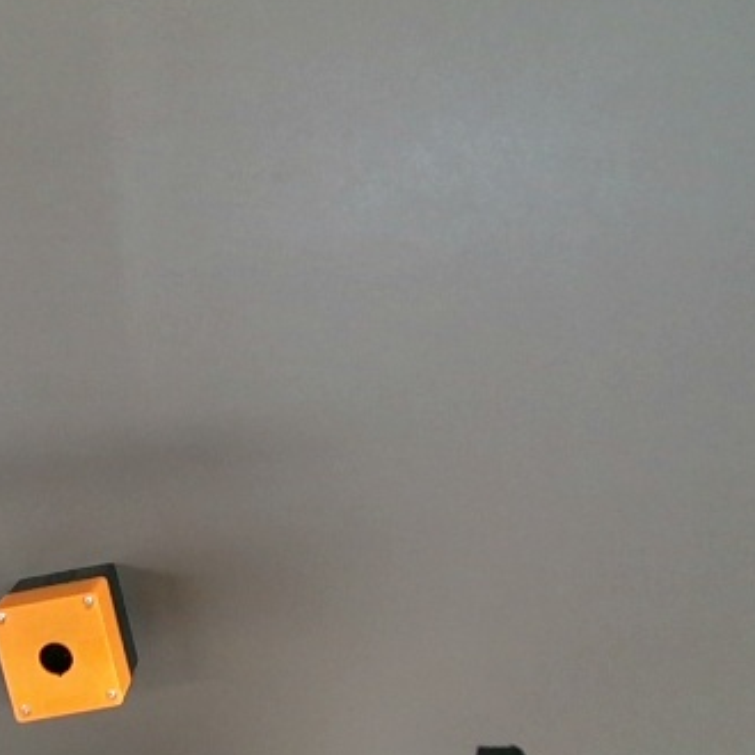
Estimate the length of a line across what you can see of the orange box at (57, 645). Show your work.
Actual size: about 8.3 cm
Opposite edges: (0, 659), (129, 629)
Size in the image = sqrt((129 - 0)^2 + (659 - 629)^2) = 132 px
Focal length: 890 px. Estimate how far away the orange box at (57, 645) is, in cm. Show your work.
Depth = focal length * actual size / size in the image = 890 * 8.3 / 132 = 56.0 cm
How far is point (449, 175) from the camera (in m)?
0.563
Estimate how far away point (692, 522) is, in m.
0.598
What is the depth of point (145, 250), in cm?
57.6
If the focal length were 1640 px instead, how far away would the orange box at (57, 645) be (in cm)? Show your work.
Depth = focal length * actual size / size in the image = 1640 * 8.3 / 132 = 103.1 cm
